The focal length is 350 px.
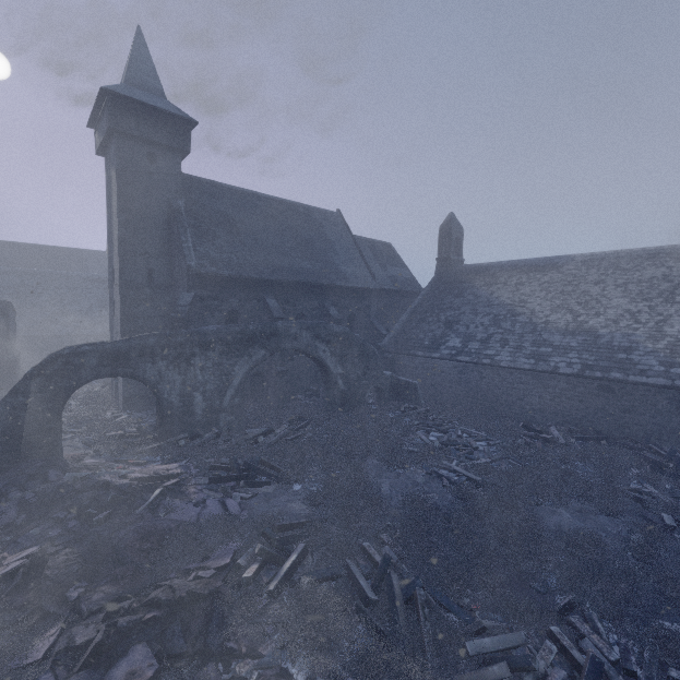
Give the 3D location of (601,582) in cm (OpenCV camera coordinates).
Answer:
(502, 465, 677)

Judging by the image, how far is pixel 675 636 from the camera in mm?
5569

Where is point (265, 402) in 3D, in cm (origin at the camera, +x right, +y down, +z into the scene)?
(-425, 354, 1994)

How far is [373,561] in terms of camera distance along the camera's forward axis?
7026 mm

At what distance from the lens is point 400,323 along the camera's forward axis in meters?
24.8

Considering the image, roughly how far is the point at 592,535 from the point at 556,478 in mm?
3733

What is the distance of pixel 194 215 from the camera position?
18946 millimetres

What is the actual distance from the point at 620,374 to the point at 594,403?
1584 mm

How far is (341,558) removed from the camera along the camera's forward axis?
7365 millimetres

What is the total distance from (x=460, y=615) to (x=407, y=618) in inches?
43.1

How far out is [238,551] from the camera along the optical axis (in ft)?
24.2

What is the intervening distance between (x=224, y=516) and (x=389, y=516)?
13.5 ft

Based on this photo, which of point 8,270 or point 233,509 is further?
point 8,270

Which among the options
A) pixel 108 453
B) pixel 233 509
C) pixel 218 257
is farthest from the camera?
pixel 218 257

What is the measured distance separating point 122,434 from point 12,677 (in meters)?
9.23

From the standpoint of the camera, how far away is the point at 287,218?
23740mm

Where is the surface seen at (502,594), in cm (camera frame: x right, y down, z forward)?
(313, 489, 677)

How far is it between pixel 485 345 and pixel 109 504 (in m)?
17.9

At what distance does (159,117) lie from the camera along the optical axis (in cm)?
1774

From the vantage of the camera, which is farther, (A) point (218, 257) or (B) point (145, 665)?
(A) point (218, 257)

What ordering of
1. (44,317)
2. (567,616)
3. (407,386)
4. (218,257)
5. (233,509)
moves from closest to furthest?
(567,616) → (233,509) → (218,257) → (407,386) → (44,317)

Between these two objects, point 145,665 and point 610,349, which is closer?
point 145,665

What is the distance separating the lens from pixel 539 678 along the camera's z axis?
4888 mm
